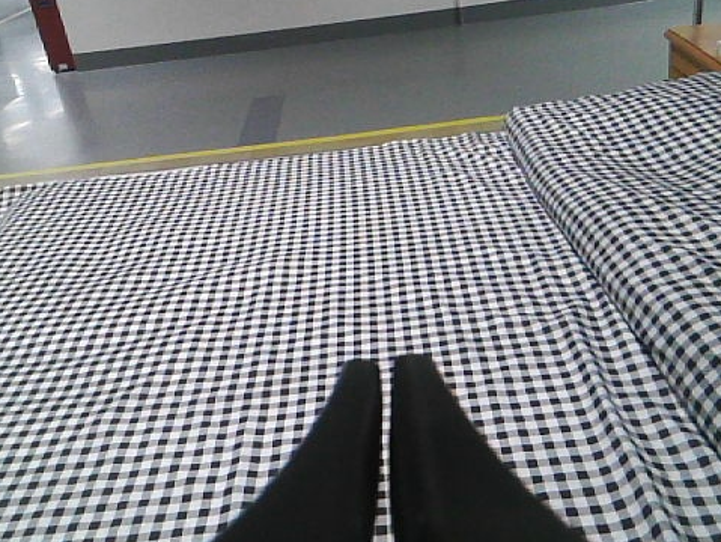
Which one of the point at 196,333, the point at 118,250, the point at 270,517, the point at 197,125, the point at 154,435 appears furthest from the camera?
the point at 197,125

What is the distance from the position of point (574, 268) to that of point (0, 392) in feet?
2.36

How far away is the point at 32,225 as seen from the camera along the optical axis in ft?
4.54

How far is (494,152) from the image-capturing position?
136.3cm

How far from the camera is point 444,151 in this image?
1.40 m

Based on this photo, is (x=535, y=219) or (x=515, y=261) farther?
(x=535, y=219)

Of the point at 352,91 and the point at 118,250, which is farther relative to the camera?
the point at 352,91

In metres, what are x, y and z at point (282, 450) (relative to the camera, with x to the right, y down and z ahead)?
(-0.077, 0.179, 0.763)

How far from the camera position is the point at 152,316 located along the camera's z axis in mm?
1009

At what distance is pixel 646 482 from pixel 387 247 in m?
0.54

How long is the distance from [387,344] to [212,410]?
0.679ft

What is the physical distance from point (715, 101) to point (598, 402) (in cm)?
70.2

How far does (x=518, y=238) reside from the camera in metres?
1.07

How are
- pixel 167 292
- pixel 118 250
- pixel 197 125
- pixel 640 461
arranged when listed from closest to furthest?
pixel 640 461 < pixel 167 292 < pixel 118 250 < pixel 197 125

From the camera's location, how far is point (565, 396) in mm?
771

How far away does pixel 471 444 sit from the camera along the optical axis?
0.09 meters

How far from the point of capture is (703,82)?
1.31 metres

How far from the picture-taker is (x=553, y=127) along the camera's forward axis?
1.28 meters

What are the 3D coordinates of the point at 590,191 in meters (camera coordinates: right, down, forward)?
(0.326, -0.112, 1.041)

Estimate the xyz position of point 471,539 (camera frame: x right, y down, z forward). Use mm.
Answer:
(11, 25, 73)

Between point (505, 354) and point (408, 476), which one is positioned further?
point (505, 354)

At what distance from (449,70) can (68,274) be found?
9.144ft

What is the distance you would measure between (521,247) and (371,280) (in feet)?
0.72
